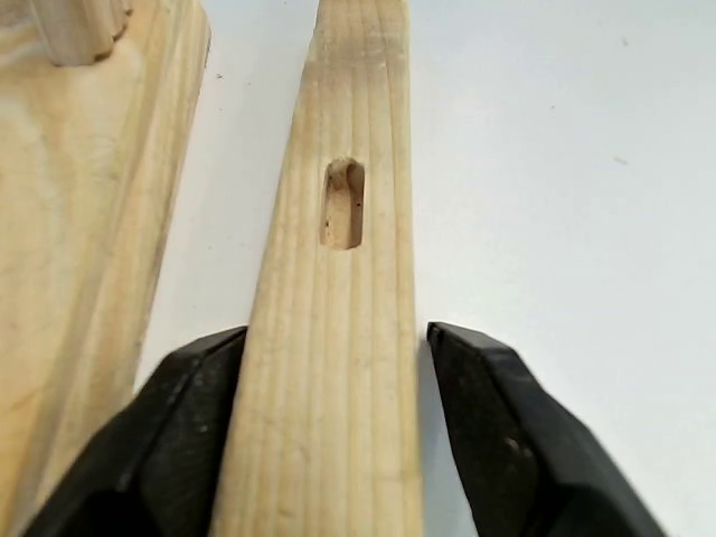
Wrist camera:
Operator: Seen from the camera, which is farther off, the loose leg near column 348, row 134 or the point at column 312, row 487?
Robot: loose leg near column 348, row 134
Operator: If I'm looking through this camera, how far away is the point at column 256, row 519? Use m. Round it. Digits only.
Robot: 0.07
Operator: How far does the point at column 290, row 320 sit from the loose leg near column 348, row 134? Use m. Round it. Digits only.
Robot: 0.06
